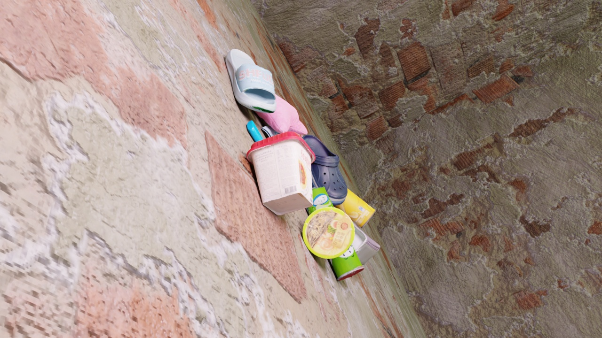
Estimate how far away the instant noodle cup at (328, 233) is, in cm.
98.1
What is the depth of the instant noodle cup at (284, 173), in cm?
81.7
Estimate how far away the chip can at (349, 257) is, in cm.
108.7
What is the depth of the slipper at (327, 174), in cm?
122.9
